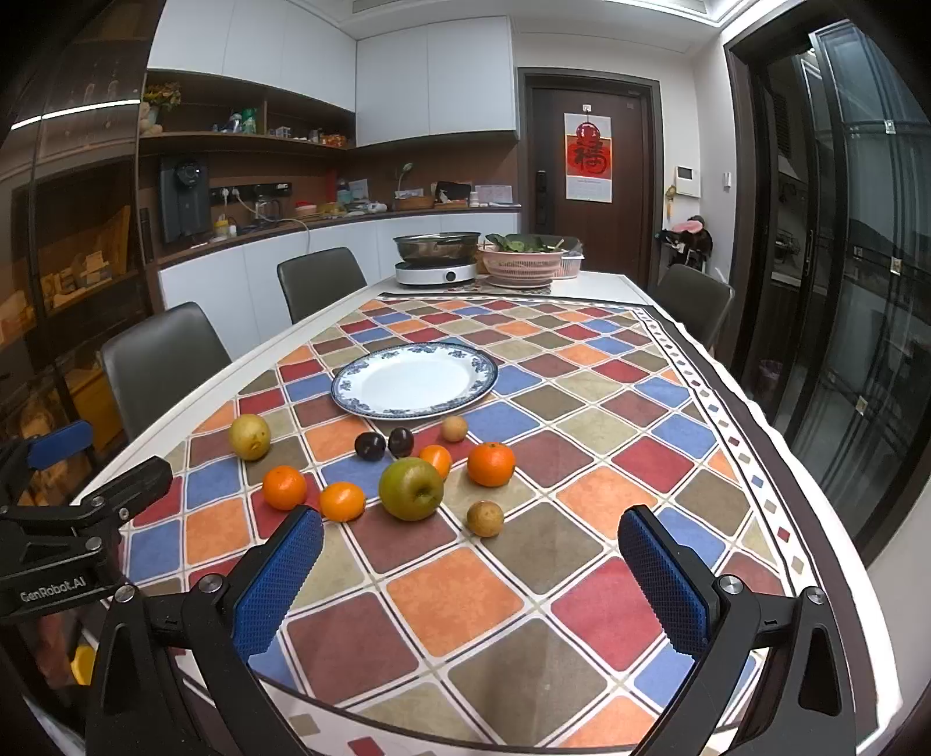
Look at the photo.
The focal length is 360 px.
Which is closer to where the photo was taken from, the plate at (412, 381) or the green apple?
green apple

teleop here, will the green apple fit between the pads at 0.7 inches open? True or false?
false

